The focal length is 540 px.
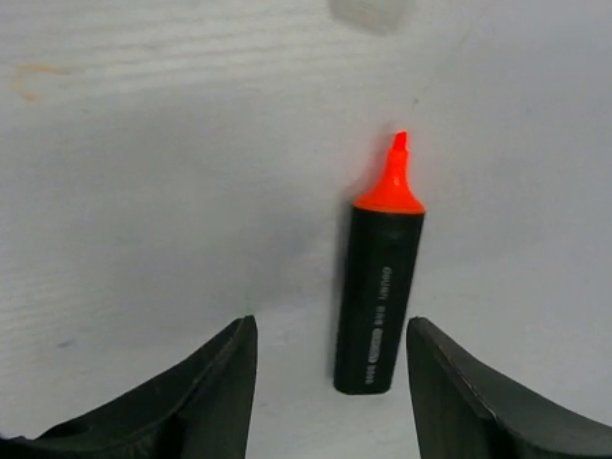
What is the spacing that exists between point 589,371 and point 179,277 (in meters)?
0.193

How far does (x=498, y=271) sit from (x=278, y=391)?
0.103 meters

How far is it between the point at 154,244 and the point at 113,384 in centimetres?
5.4

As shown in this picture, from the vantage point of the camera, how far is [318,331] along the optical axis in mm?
207

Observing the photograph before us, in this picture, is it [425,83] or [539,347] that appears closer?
[425,83]

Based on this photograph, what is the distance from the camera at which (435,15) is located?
0.629 ft

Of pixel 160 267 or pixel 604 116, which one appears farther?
pixel 604 116

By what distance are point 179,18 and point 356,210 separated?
0.085m

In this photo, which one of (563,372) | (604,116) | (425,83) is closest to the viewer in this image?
(425,83)

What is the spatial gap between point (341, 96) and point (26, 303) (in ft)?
0.418

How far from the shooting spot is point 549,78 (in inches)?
8.15

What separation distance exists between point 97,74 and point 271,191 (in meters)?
0.067

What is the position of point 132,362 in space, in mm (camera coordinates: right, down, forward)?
(-62, 48, 193)

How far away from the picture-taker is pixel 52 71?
6.64 inches

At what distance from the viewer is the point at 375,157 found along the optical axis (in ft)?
0.649

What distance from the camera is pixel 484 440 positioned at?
0.075 meters

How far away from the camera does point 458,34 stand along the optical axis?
0.640ft

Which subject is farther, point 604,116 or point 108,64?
point 604,116

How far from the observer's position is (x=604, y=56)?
21.1 cm

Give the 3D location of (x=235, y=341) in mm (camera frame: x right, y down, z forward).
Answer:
(-16, 26, 123)

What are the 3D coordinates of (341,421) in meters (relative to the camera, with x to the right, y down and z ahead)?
(0.015, 0.079, 0.218)

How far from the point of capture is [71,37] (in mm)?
168

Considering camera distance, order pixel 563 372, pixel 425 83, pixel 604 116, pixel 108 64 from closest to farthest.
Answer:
pixel 108 64 < pixel 425 83 < pixel 604 116 < pixel 563 372
